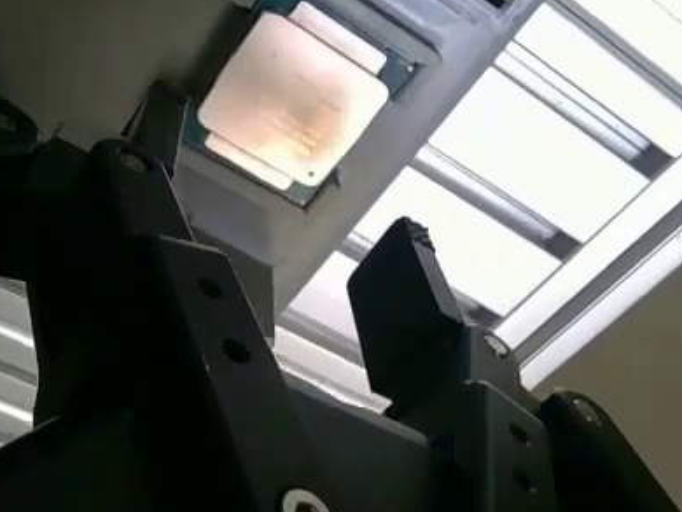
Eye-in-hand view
(1) Quick one: how much further out is the point at [633, 27] than the point at [397, 327] in inches? Digits only.
Solution: 2.6
(2) which of the point at [37, 51] and the point at [422, 203] does the camera see from farther away
Solution: point at [422, 203]
(3) Measure the straight-line distance from the point at [319, 498] to the point at [37, 51]. (Unit: inches) Digits only.
Solution: 6.4
(4) From the camera's point of view, how much farther is the point at [340, 173] than the point at [319, 498] in inches? Digits only.
Solution: 5.8
(5) How far from the camera would you say the point at [233, 359] is in inches? Digits only.
Solution: 3.1
